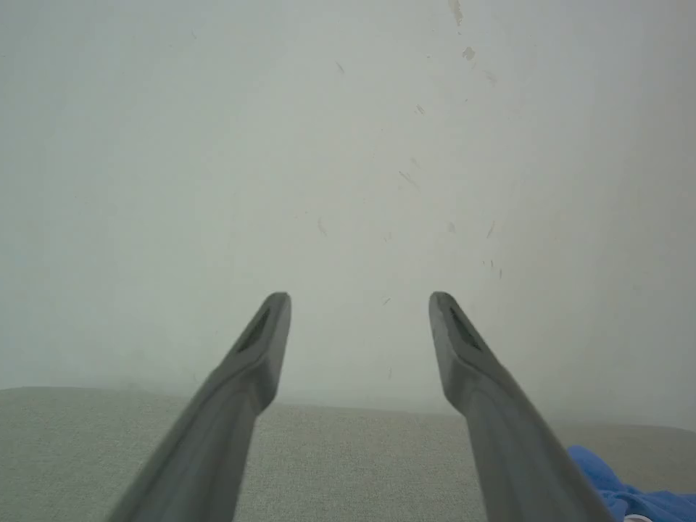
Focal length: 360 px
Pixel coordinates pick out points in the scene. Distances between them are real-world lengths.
the spot at (x=222, y=312) → the spot at (x=190, y=259) length - 4 inches
camera depth of the spot at (x=507, y=167) - 21 inches
lens-to-spot at (x=420, y=358) distance - 24 inches
line length the spot at (x=234, y=72) to the spot at (x=420, y=358) - 20 inches
